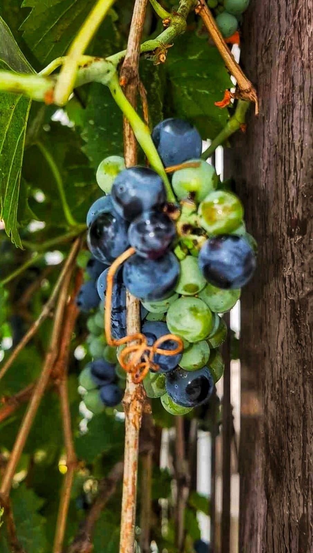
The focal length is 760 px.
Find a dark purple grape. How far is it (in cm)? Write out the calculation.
Position in the image: (227, 261)
Endpoints: (201, 249), (252, 273)
Size in pixels = √((252 − 201)² + (273 − 249)²) = 56 px
True size ≈ 1.6 cm
Depth = focal length × true size / size in pixels = 760 × 1.6 / 56 = 21.7 cm
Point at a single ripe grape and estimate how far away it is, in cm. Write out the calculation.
Position in the image: (151, 276)
Endpoints: (123, 280), (178, 273)
Size in pixels = √((178 − 123)² + (280 − 273)²) = 55 px
True size ≈ 1.6 cm
Depth = focal length × true size / size in pixels = 760 × 1.6 / 55 = 22.1 cm
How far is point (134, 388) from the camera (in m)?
0.221
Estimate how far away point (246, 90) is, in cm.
25.5
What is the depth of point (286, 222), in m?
0.253
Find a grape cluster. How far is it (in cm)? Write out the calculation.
Position in the image: (169, 266)
Endpoints: (169, 120), (171, 412)
Size in pixels = √((171 − 169)² + (412 − 120)²) = 292 px
True size ≈ 8.4 cm
Depth = focal length × true size / size in pixels = 760 × 8.4 / 292 = 21.9 cm
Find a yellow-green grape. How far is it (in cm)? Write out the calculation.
Position in the image: (220, 212)
Endpoints: (203, 227), (238, 198)
Size in pixels = √((238 − 203)² + (227 − 198)²) = 45 px
True size ≈ 1.3 cm
Depth = focal length × true size / size in pixels = 760 × 1.3 / 45 = 22.0 cm
